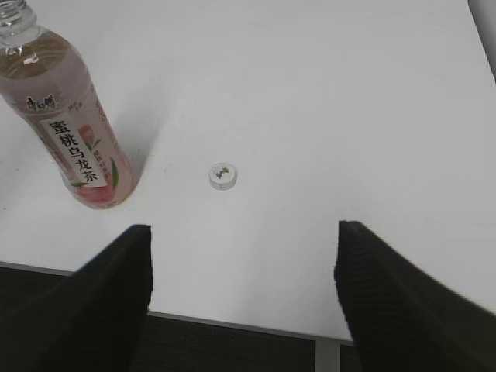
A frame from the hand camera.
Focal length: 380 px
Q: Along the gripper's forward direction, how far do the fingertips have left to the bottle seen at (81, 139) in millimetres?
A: 196
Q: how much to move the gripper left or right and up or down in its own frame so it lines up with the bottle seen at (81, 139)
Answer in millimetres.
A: left 129 and down 32
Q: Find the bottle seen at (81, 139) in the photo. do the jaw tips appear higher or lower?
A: lower
